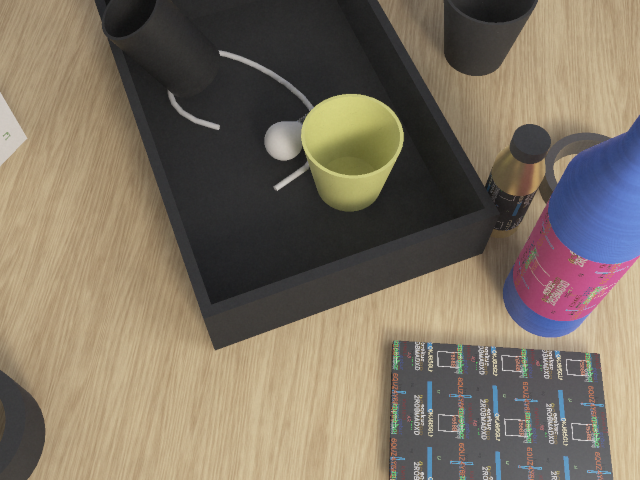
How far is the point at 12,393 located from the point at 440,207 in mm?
407

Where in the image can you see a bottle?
[517, 177]

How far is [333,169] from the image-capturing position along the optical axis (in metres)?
0.733

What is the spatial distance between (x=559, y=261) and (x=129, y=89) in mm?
407

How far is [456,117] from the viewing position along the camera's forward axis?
77.1 cm

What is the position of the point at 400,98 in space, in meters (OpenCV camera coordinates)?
(0.080, -0.140, 0.746)

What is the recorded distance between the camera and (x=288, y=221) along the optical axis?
0.711 meters

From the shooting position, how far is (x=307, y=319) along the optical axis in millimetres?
669

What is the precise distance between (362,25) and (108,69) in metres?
0.271

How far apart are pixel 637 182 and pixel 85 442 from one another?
46.3 cm

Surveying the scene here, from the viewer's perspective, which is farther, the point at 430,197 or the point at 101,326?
the point at 430,197

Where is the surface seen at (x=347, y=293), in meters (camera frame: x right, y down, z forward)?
(0.024, 0.047, 0.657)

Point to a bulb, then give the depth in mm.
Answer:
(284, 139), 711 mm

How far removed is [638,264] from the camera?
69.5cm

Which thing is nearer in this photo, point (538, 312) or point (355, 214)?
point (538, 312)

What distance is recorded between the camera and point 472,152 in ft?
2.464

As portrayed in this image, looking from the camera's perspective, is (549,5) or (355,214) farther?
(549,5)

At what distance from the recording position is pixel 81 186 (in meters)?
0.731

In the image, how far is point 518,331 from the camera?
0.664m
